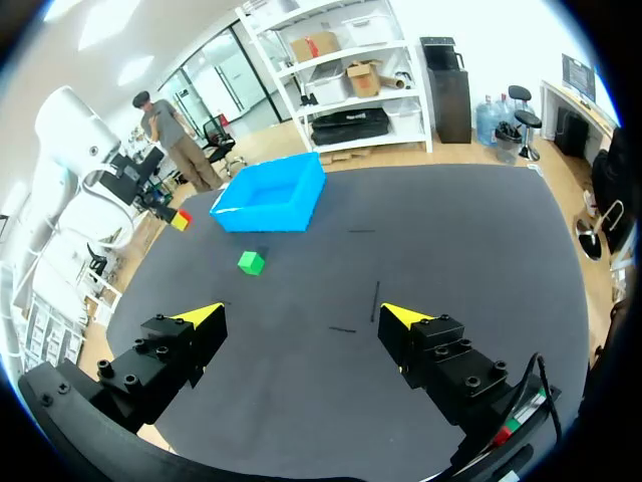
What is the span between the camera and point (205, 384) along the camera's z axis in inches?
9.90

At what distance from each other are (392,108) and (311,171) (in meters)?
1.590

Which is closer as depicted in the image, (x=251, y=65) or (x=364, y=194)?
(x=364, y=194)

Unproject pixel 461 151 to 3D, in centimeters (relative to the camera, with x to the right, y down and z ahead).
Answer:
(128.0, -70.0, 135.1)

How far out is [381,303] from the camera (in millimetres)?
254

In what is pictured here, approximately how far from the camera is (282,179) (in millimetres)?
509

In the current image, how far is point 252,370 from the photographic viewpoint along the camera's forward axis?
0.252 metres

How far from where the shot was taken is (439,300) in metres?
0.222

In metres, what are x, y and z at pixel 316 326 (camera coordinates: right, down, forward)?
(0.009, 0.125, 0.268)

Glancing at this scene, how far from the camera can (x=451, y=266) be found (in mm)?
241

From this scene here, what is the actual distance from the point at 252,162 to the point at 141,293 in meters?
2.398

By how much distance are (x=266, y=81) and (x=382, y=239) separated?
147.57 inches

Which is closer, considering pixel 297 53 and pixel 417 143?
pixel 297 53

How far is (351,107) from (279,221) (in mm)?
1958

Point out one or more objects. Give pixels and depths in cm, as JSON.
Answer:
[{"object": "blue box", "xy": [272, 196], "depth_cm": 51.7}]

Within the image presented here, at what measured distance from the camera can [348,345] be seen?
23.4cm

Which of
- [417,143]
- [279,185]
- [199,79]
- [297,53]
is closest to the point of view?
[279,185]

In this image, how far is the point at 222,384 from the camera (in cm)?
24.7
